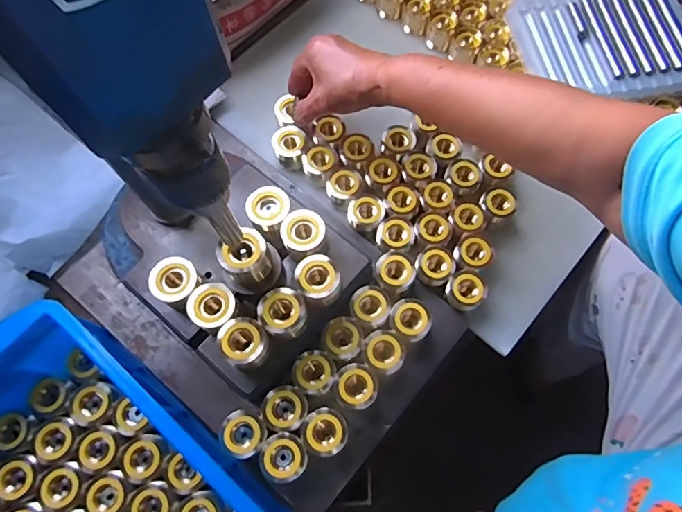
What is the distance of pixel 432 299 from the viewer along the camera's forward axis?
480 millimetres

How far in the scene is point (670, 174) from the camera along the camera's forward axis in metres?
0.27

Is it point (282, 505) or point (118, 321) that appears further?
point (118, 321)

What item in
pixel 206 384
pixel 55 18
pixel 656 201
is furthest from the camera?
pixel 206 384

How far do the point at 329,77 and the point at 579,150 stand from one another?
0.788 feet

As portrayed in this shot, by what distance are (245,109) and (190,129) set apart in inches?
15.82

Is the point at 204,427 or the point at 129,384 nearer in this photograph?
the point at 129,384

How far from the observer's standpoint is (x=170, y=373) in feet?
1.52

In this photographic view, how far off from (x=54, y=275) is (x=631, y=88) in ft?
2.25

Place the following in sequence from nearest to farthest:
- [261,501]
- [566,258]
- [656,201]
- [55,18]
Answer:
1. [55,18]
2. [656,201]
3. [261,501]
4. [566,258]

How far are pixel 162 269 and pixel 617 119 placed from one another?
377 mm

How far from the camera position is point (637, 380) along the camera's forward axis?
466 millimetres

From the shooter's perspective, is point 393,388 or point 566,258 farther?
point 566,258

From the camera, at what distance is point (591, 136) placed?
1.012 ft

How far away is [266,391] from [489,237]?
0.29m

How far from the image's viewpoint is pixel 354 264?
1.457ft

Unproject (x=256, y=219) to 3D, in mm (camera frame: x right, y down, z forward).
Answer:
(-77, -33, 428)

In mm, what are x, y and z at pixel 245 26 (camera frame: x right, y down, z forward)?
(-123, -297, 610)

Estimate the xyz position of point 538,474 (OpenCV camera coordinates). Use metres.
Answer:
(0.229, 0.253, 0.504)

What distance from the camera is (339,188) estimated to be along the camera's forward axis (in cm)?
51.8

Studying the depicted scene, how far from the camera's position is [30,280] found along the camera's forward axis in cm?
49.2

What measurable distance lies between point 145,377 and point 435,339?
301mm

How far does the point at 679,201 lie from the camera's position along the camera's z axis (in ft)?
0.85
